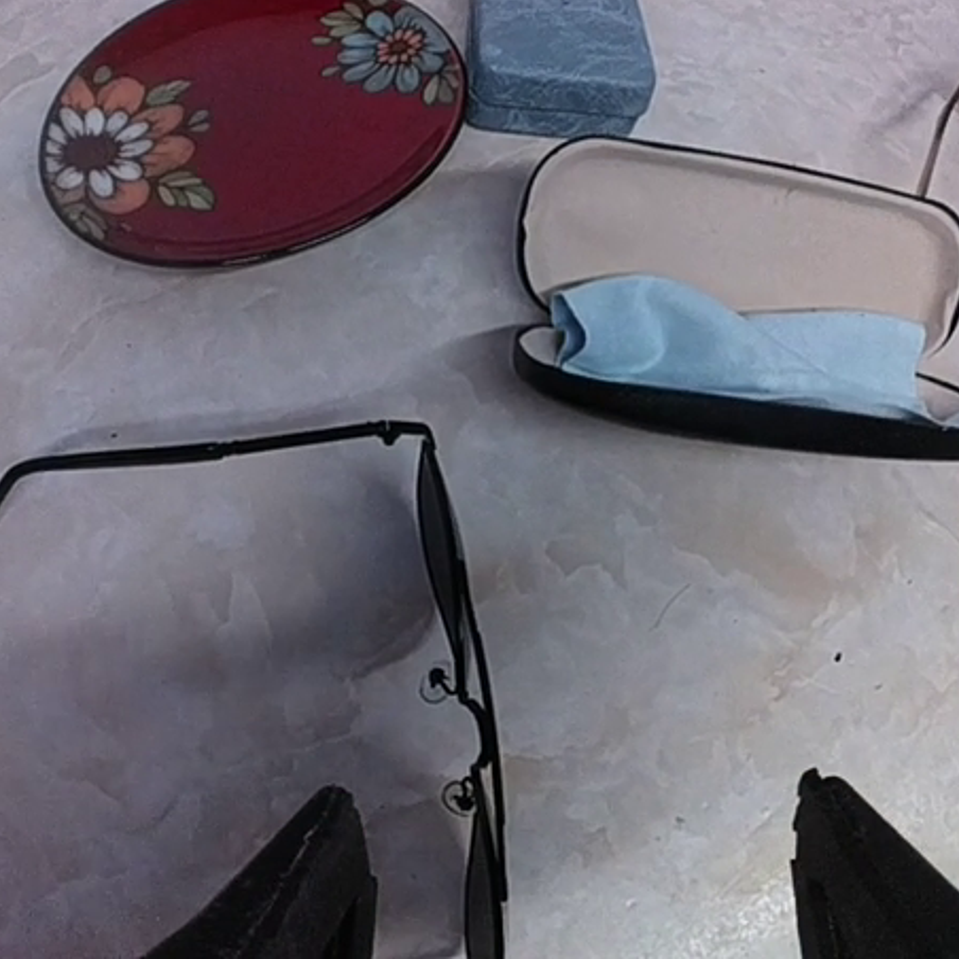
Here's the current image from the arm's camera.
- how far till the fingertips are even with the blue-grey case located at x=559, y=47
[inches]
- 8.7 inches
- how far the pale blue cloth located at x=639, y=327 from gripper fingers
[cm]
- 15.1 centimeters
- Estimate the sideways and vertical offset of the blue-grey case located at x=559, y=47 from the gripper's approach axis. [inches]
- left 0.2 inches, up 4.4 inches
